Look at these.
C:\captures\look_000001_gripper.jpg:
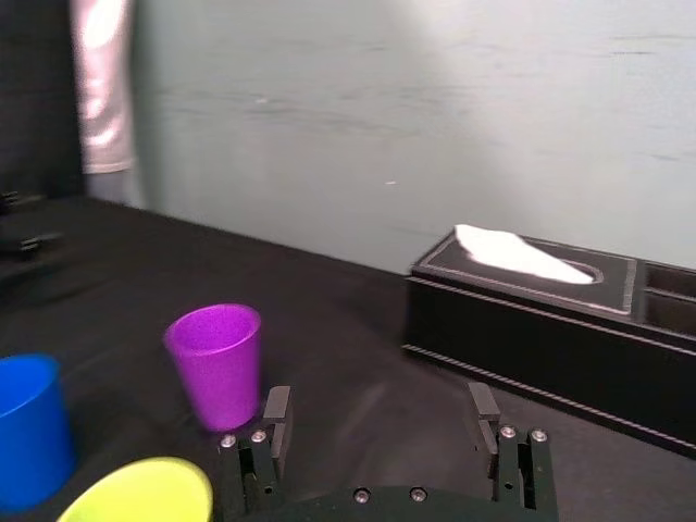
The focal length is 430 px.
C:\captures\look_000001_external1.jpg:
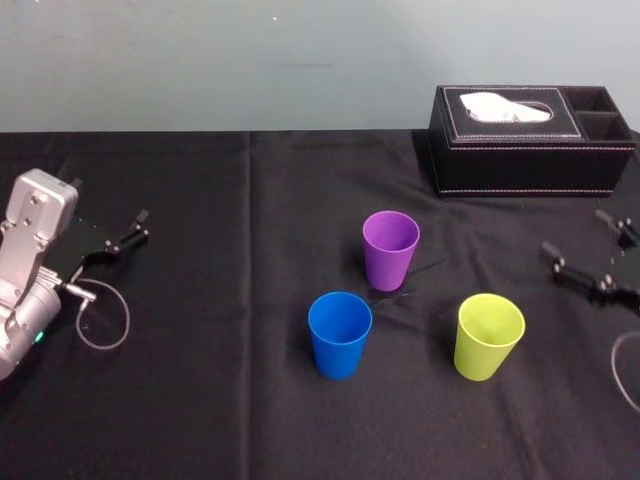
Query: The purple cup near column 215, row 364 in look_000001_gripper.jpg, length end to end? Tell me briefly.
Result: It comes to about 4 in.
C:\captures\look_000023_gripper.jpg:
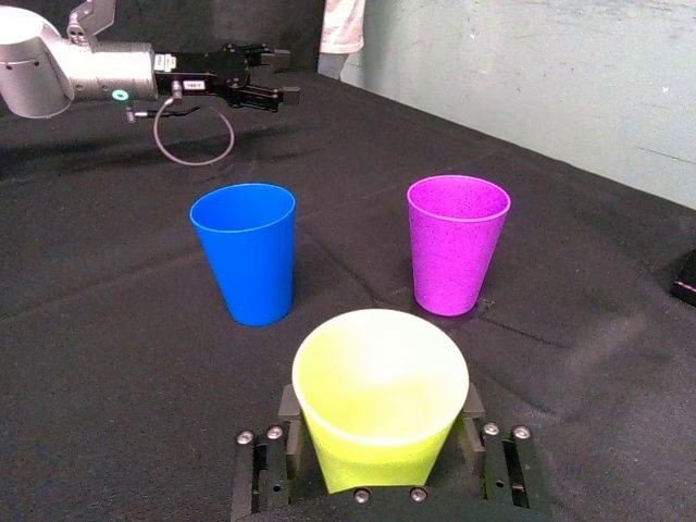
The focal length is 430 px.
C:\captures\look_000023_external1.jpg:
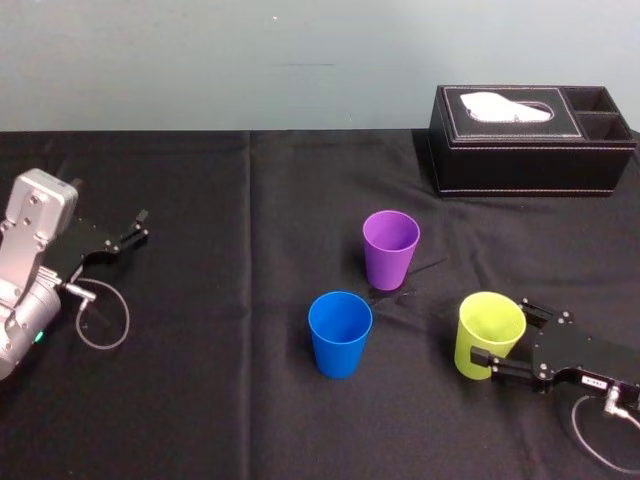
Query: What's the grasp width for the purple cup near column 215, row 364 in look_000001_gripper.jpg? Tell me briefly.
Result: Somewhere near 2 in.
